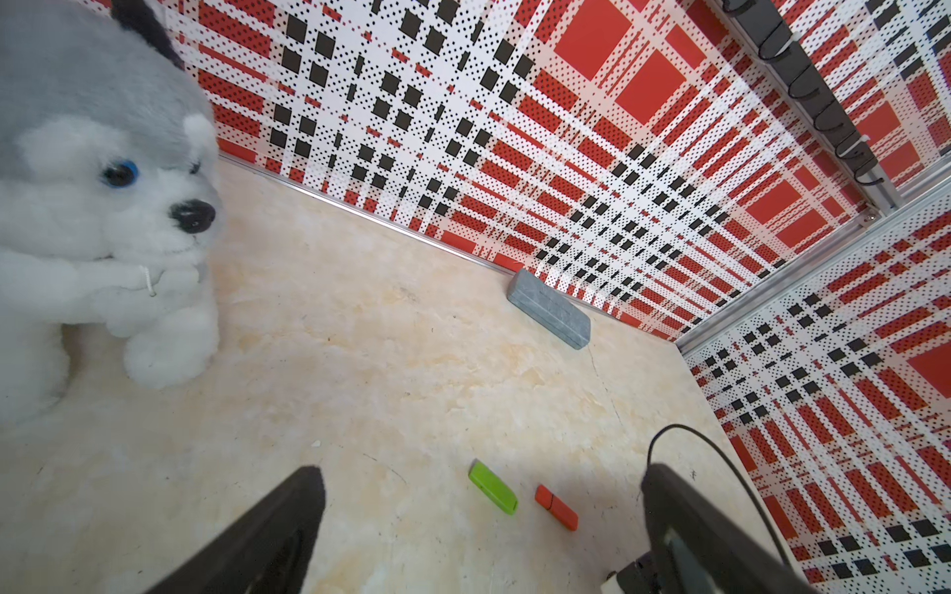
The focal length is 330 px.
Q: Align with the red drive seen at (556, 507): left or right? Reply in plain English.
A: In the photo, the red drive seen at (556, 507) is found to the right of the gripper.
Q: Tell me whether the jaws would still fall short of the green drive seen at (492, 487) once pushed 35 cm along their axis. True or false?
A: False.
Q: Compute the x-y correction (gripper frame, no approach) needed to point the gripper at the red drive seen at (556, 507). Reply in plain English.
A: The alignment correction needed for the red drive seen at (556, 507) in the tool frame is 8.4 cm right and 27.9 cm down.
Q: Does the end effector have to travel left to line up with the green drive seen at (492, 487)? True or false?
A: False.
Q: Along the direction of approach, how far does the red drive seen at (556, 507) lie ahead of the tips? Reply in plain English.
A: The axial distance from the jaws to the red drive seen at (556, 507) is 16.9 cm.
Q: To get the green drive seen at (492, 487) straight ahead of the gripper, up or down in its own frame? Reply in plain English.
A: For pointing at the green drive seen at (492, 487), the required vertical shift in the gripper's frame is down.
